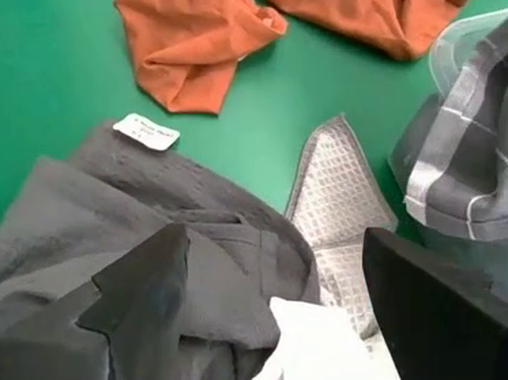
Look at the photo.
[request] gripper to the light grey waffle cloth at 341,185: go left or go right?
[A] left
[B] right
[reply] [B]
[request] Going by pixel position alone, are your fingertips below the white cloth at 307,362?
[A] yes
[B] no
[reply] [B]
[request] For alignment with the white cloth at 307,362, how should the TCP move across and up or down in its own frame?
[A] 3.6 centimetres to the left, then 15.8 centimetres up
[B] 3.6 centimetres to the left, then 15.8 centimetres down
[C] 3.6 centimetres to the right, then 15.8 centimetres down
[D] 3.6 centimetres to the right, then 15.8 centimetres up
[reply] [C]
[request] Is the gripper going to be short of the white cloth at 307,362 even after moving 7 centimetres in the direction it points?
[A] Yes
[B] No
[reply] [A]
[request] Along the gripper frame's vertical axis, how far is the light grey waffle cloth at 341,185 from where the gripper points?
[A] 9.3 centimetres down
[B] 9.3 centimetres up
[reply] [A]
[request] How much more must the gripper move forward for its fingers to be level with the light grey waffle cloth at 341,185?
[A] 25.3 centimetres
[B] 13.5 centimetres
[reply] [A]
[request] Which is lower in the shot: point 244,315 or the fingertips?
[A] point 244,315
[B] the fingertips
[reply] [A]
